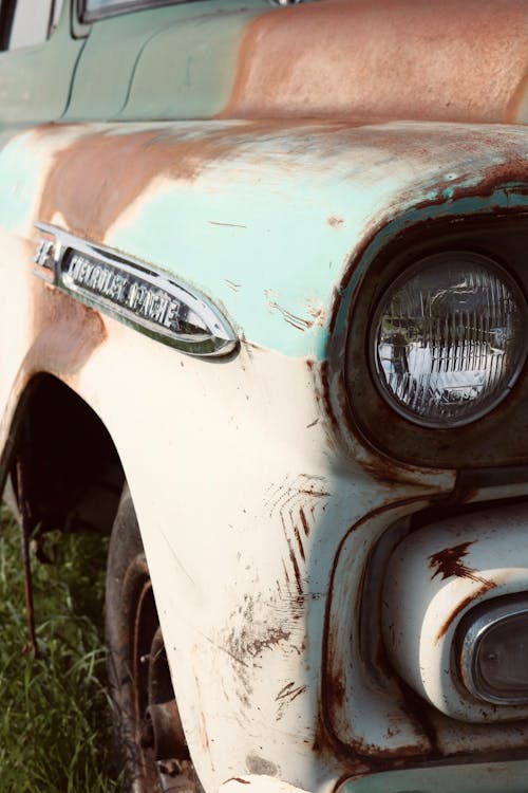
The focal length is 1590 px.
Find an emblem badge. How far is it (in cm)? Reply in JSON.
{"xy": [133, 293], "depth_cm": 158.7}
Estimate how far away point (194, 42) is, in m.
2.026
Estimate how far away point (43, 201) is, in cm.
186.6
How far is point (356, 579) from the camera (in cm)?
142.4
